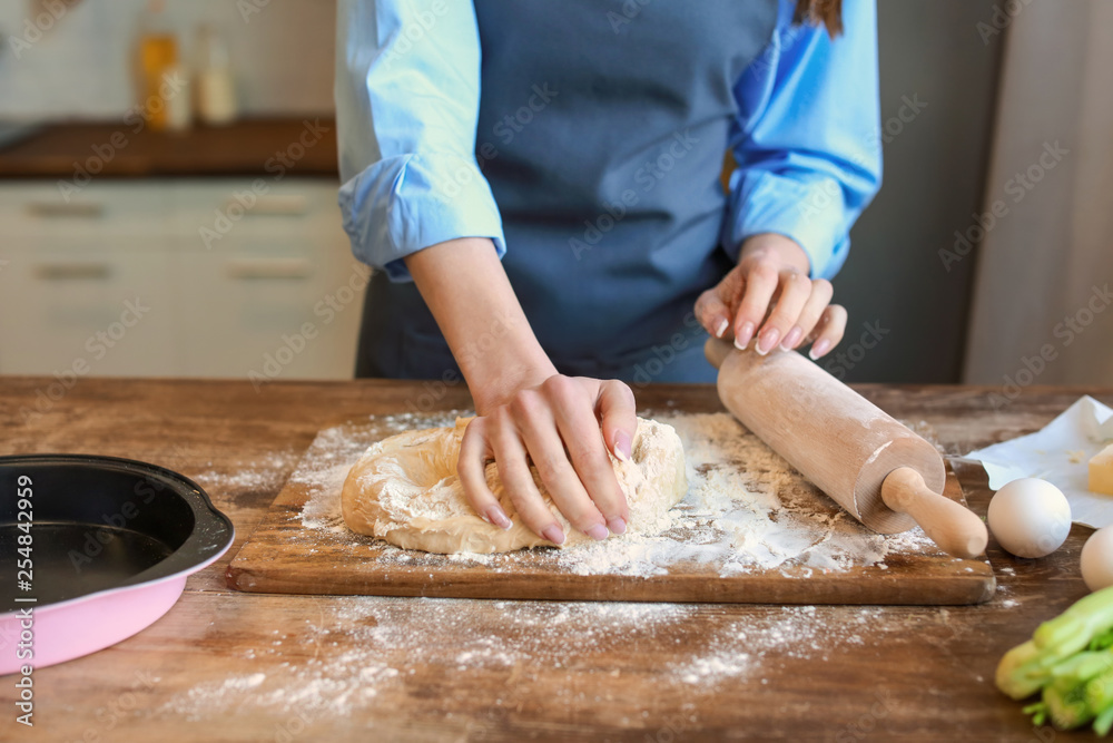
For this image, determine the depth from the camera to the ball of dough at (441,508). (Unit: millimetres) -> Somewhere near 799 millimetres.
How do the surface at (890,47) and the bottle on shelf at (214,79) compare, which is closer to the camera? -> It's the surface at (890,47).
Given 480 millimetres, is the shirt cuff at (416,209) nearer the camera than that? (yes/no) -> No.
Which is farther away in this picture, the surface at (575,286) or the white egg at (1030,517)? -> I'd go with the surface at (575,286).
